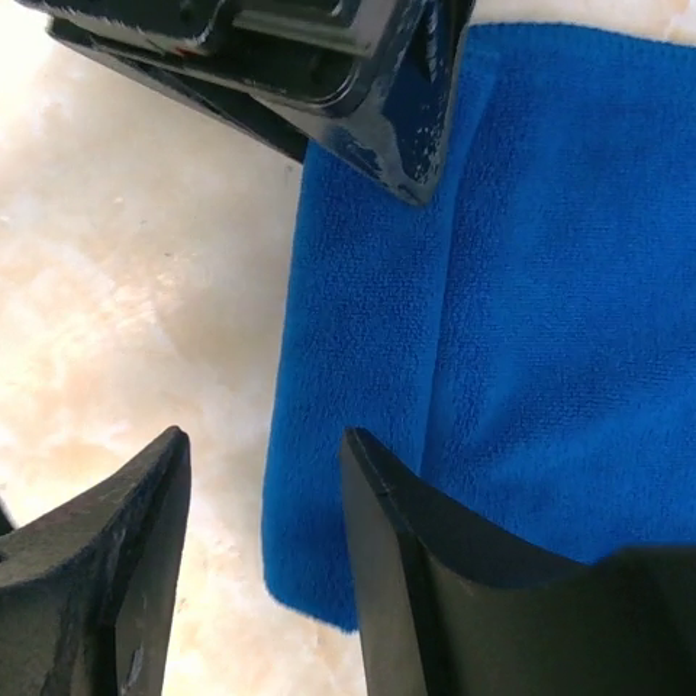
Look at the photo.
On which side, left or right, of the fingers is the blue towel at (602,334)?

right

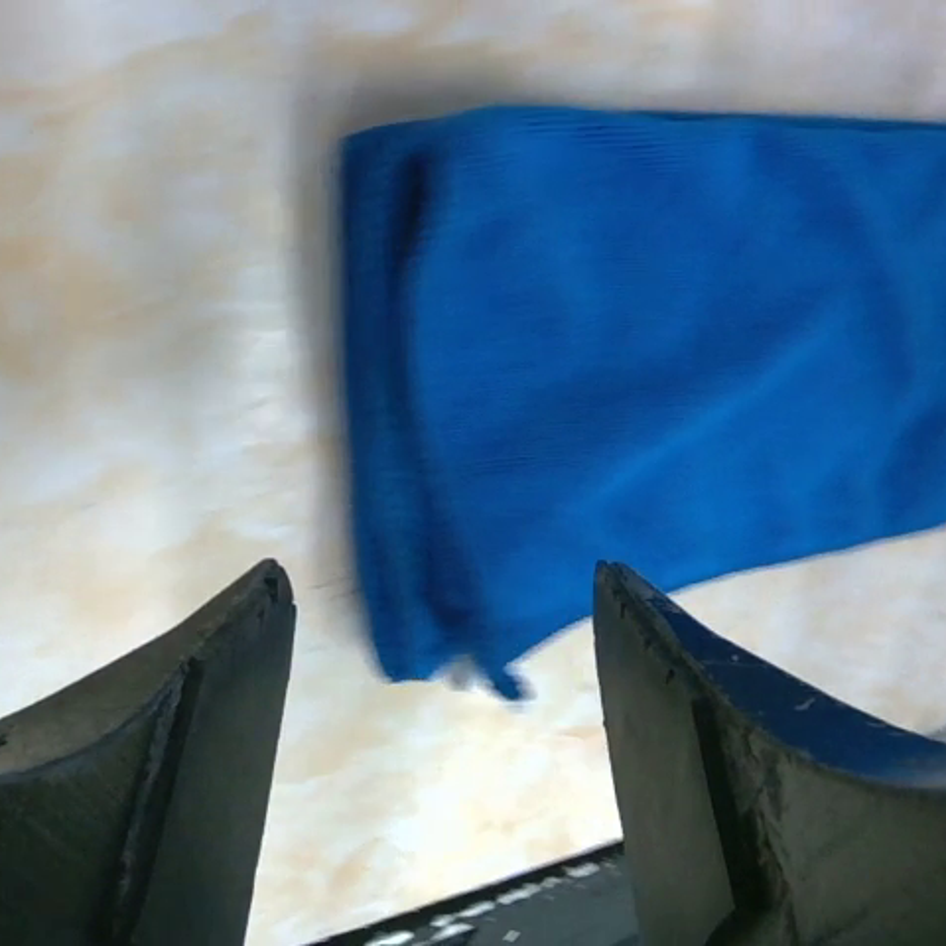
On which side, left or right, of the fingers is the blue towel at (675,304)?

right

